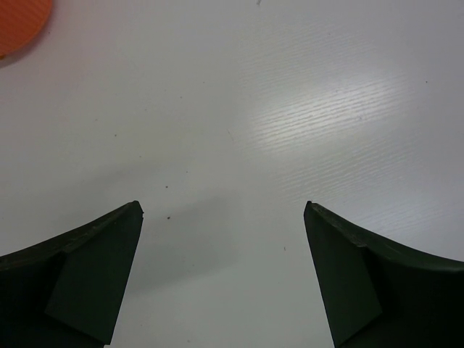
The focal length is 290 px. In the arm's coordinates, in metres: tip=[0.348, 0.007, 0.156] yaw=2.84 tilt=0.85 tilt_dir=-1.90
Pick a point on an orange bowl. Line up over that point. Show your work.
Orange bowl: at (23, 17)
Where the gripper would land: (224, 189)
Gap right in the image: about -0.171 m
Gap up in the image: about 0.153 m
Image right, in the arm's axes = (cos(yaw), sin(yaw)) = (cos(2.84), sin(2.84)) = (-0.955, 0.297)
Image up, in the arm's axes = (-sin(yaw), cos(yaw)) = (-0.297, -0.955)
Move = gap right * image right + gap up * image up = -0.171 * (-0.955, 0.297) + 0.153 * (-0.297, -0.955) = (0.118, -0.197) m
Goal = tip + move = (0.348, 0.007) + (0.118, -0.197) = (0.466, -0.190) m
Length of the move = sqrt(0.118^2 + (-0.197)^2) = 0.230 m
Lined up before moving (within 0.02 m)? 0.230 >= 0.02, so no
